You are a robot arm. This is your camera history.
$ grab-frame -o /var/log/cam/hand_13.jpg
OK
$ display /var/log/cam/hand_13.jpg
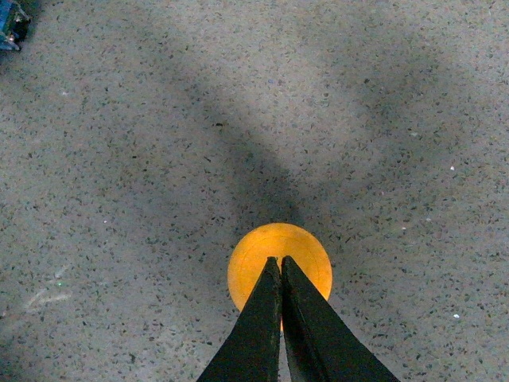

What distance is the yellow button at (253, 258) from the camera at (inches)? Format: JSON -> {"estimate_in": 4.4}
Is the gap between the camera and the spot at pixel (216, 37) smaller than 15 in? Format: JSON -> {"estimate": true}
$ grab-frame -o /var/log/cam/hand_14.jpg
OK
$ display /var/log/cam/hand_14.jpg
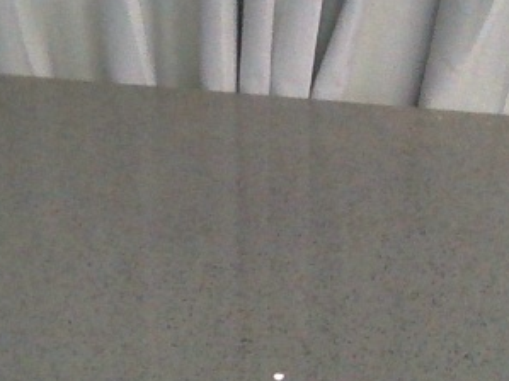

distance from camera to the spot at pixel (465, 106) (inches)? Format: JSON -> {"estimate_in": 25.6}
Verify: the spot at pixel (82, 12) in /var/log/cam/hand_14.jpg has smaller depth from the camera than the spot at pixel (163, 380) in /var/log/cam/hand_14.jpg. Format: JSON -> {"estimate": false}
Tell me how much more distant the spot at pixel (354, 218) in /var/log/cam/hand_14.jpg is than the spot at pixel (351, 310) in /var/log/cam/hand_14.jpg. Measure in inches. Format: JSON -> {"estimate_in": 3.2}
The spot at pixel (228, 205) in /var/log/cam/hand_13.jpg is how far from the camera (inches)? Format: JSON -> {"estimate_in": 7.4}
